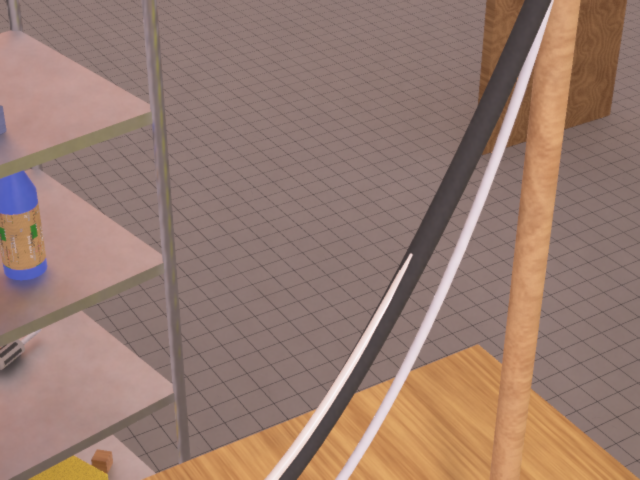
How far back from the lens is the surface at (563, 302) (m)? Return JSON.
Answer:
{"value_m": 2.48}
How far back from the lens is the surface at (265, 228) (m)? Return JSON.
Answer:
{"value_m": 2.72}
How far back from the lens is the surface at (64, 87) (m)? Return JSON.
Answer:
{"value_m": 1.40}
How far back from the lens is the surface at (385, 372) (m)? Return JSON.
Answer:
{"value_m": 2.28}
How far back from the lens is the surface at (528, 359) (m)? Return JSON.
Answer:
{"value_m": 0.65}
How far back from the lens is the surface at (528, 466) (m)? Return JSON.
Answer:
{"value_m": 0.85}
